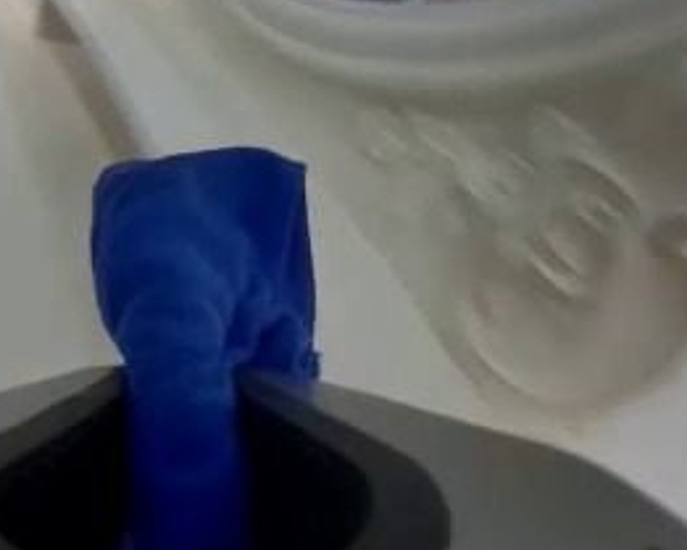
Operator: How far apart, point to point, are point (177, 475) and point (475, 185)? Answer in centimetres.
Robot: 19.9 centimetres
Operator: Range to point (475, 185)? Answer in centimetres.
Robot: 22.5 centimetres
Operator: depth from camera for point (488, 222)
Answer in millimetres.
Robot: 226 millimetres
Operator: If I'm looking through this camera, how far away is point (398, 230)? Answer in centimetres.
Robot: 25.6 centimetres
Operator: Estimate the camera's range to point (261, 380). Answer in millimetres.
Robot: 104 millimetres
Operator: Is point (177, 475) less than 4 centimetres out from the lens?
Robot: nope
